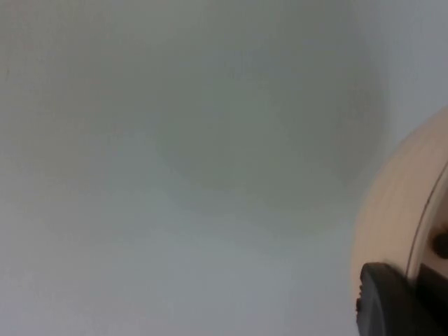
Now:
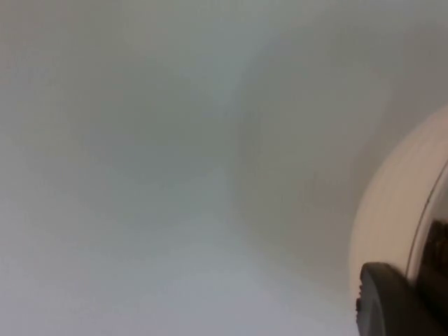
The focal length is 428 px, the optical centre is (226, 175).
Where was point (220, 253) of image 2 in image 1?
[36, 194]
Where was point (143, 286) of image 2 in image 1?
out of view
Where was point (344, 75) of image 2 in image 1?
[116, 11]
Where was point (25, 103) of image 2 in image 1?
out of view
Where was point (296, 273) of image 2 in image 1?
[117, 198]
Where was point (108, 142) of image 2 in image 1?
out of view
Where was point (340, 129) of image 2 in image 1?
[125, 61]
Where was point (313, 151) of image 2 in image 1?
[104, 86]
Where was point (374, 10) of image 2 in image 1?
out of view
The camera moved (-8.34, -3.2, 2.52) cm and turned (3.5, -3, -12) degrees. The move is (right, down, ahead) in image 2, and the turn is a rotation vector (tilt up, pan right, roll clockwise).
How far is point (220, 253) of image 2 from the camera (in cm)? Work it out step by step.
Match in image 1: (36, 194)
Lens distortion: small
With the camera's turn undone = (36, 194) rotated by (-3.5, 3, 12) degrees = (59, 183)
Disparity in x = 59 - 220 = -161 px
Pixels from centre = 59 - 226 = -167 px
Depth = (focal length * move right - pixels from centre * move ahead) / disparity = (428 * (-8.34) - (-167) * 2.52) / (-161) = (-3569.52 - (-420.84)) / (-161) = -3148.68 / (-161) = 19.6 cm
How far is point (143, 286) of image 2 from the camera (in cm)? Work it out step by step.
Match in image 1: out of view, so can't triangulate
Depth by eye ≈ 19.2 cm
